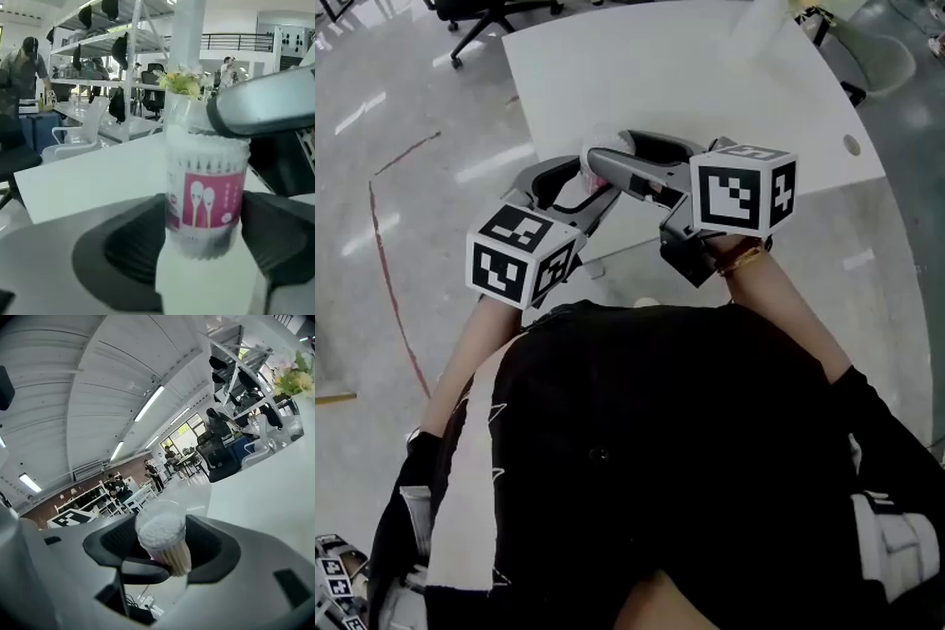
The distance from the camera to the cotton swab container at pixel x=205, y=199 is 3.4 inches.
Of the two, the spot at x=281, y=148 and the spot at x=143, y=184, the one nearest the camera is the spot at x=281, y=148.
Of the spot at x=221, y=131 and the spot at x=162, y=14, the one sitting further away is the spot at x=162, y=14.
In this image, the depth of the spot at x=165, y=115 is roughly 60.1 inches.
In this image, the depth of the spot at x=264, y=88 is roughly 2.3 inches.
